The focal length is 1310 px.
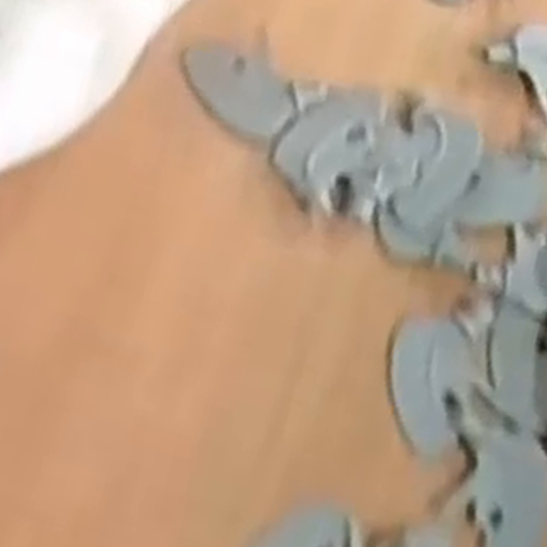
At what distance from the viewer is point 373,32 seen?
46.4 centimetres

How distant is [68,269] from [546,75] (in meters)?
0.178

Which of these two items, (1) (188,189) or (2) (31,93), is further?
(1) (188,189)

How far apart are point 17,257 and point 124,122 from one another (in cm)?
6.1

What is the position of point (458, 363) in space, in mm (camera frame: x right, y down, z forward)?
(58, 28, 419)

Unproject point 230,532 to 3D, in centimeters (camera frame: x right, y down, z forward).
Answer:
(-1.3, 7.7, 39.4)

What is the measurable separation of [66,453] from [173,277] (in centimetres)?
6.7

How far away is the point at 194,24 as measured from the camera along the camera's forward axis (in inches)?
17.86

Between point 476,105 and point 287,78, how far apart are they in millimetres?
66

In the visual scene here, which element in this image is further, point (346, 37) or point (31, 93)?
point (346, 37)

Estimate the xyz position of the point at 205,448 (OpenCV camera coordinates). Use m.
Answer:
(-0.021, 0.054, 0.403)

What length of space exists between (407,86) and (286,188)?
58 mm

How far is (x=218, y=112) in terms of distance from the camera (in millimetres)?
445

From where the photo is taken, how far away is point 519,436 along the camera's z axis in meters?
0.411

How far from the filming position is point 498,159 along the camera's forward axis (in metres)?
0.448

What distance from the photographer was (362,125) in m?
0.442

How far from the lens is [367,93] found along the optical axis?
1.470 ft

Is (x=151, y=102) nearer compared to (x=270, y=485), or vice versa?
(x=270, y=485)

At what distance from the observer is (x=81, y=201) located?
0.428 m

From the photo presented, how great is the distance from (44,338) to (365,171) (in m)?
0.119

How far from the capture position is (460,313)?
1.392ft
